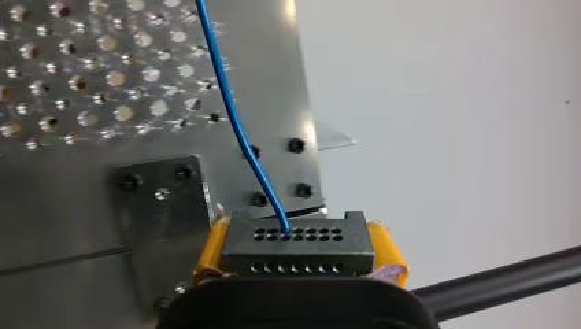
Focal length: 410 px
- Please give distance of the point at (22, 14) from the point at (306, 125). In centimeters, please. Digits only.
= 17.0
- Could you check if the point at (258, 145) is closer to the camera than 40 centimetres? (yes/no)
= yes
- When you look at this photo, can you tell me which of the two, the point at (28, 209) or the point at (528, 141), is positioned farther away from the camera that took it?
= point at (528, 141)
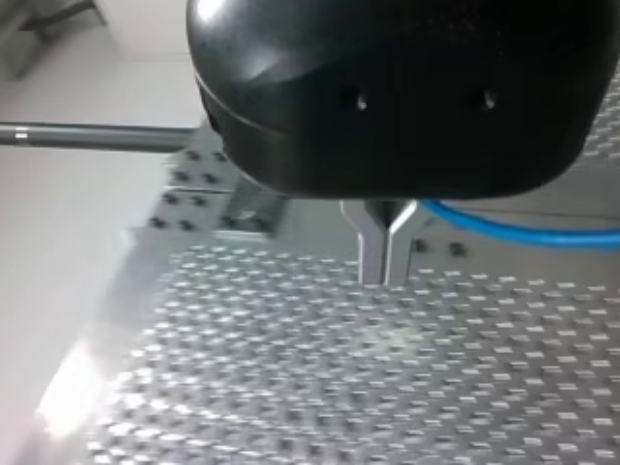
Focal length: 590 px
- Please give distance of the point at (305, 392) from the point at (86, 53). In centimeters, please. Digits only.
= 210.4
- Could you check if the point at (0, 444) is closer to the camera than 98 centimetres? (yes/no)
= no
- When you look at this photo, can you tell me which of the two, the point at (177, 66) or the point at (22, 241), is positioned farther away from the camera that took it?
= point at (177, 66)
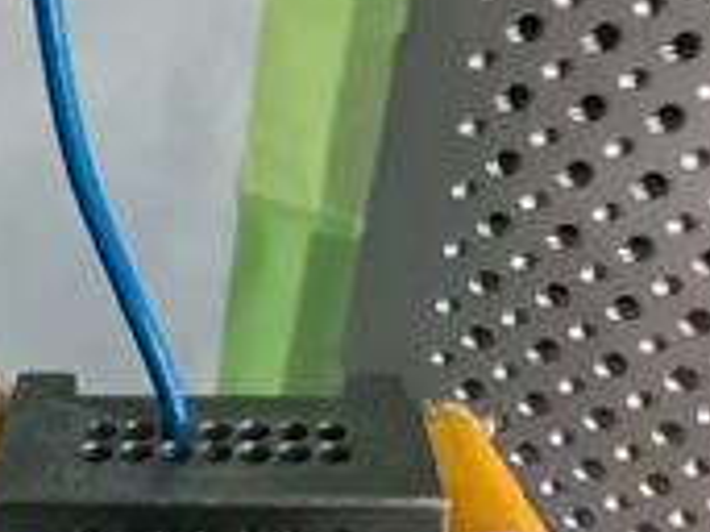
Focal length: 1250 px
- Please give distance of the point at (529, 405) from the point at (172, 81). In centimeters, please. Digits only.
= 15.3
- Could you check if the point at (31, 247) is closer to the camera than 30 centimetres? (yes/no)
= no
